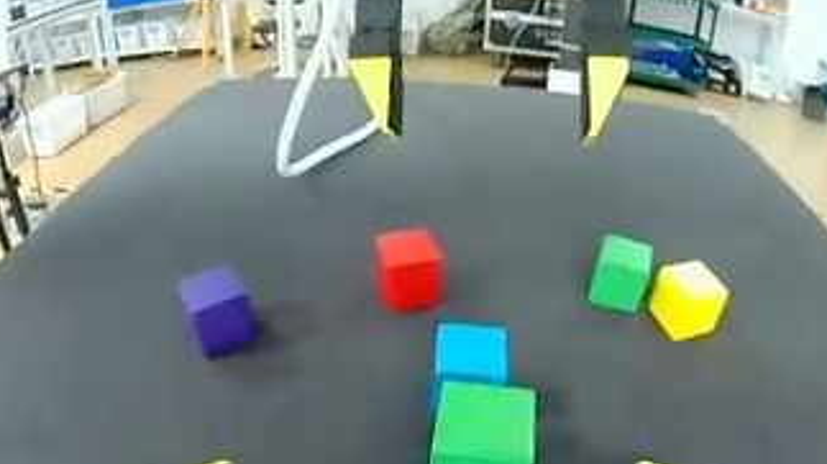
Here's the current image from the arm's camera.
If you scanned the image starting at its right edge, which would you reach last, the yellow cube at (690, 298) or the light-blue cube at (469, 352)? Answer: The light-blue cube
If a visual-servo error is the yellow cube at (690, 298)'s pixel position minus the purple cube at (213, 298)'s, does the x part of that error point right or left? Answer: Right
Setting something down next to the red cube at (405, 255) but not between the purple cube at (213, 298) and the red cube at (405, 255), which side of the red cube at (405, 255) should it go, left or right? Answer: Right
